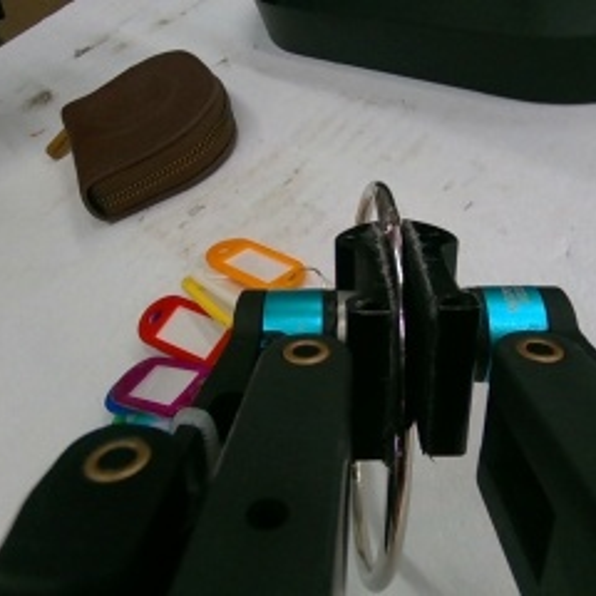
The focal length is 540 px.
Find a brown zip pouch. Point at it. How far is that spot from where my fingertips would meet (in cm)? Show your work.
Where the fingertips would meet: pixel (389, 328), depth ≈ 11.2 cm
Brown zip pouch: pixel (152, 130), depth ≈ 25.7 cm
Forward = object depth − fingertip depth = 25.7 − 11.2 = 14.5 cm
Right of the fingertips ≈ -10.2 cm
Down from the fingertips ≈ -8.6 cm
Total distance = √(forward² + right² + down²) = √(14.5² + (-10.2)² + (-8.6)²) = 19.7 cm
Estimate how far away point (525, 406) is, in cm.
6.7
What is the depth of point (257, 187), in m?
0.25
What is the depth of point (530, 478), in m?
0.07
